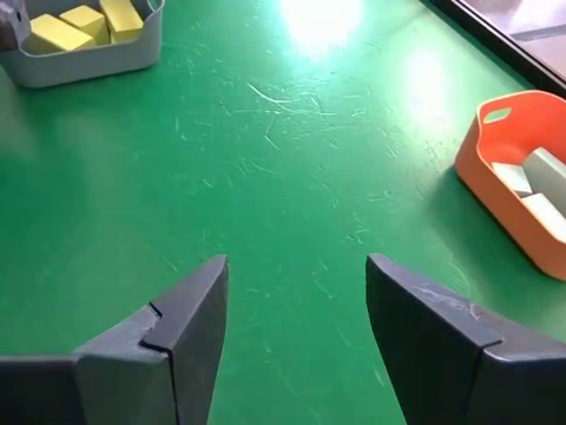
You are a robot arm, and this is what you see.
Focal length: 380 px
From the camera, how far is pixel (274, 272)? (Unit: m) Its depth is about 0.272m.
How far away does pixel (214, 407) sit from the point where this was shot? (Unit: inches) Depth: 8.6in.
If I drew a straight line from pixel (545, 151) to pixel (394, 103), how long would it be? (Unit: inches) About 5.6in, straight-line.
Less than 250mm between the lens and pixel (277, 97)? No.
